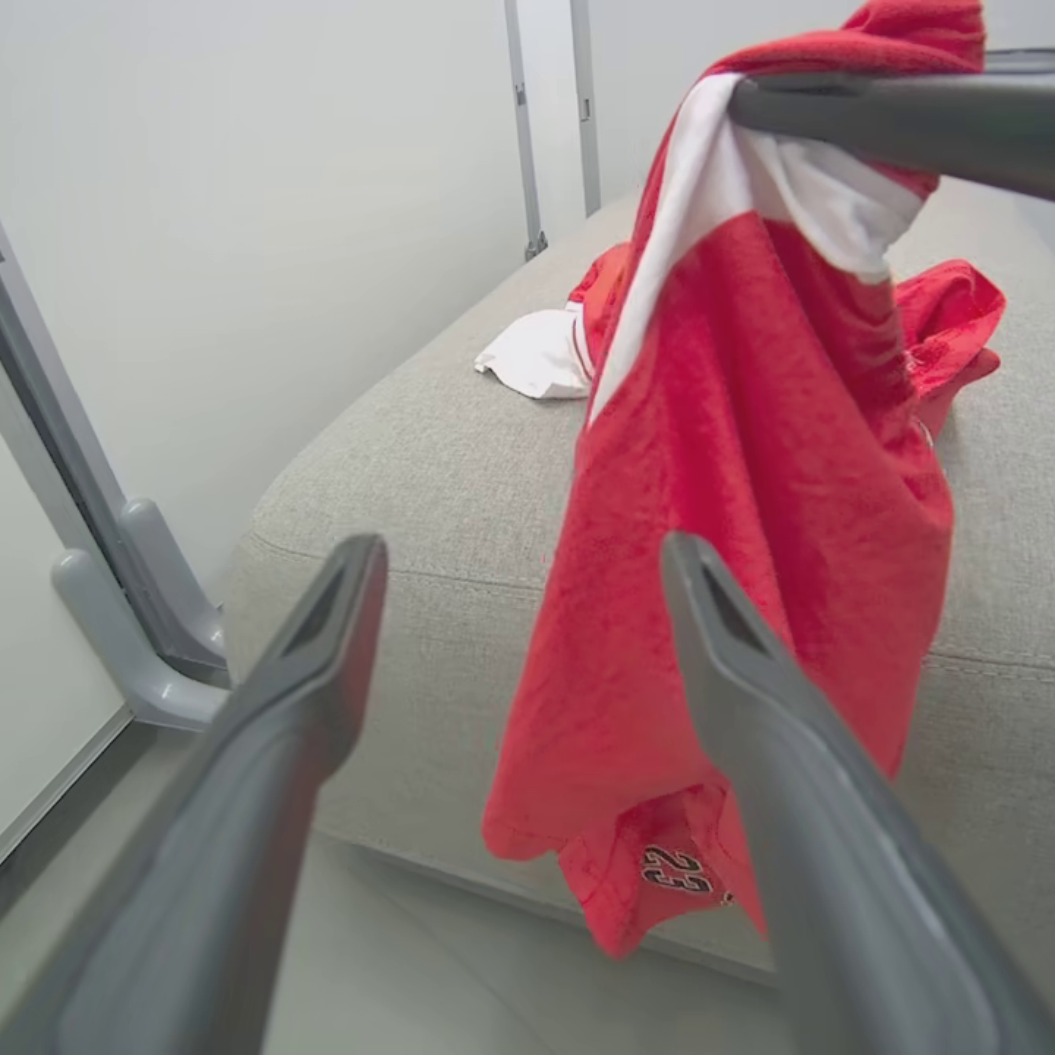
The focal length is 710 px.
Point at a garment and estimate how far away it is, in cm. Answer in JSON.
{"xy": [783, 375], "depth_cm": 17.0}
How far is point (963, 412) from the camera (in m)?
0.361
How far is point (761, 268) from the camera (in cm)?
16.4
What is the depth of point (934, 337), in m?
0.303
